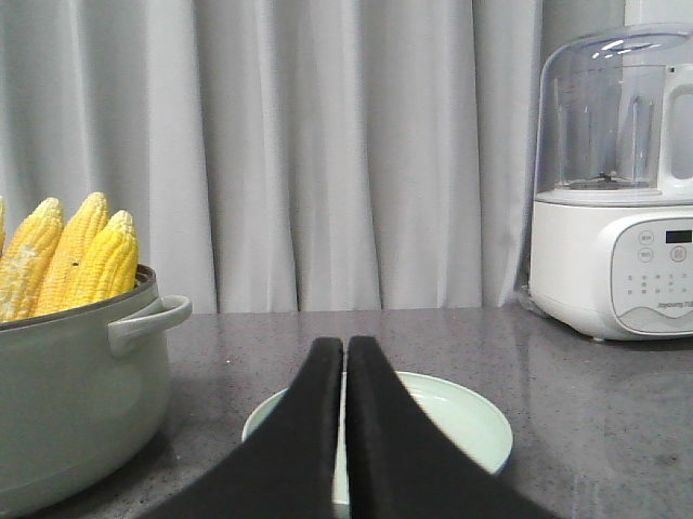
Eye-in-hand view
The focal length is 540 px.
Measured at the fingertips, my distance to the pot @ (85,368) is 0.286 meters.
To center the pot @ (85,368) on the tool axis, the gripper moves 0.164 meters left and 0.129 meters down.
